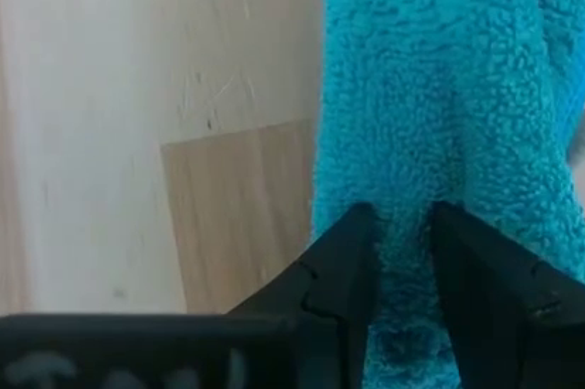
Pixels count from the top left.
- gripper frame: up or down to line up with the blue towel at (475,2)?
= up
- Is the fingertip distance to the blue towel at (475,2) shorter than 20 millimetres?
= no
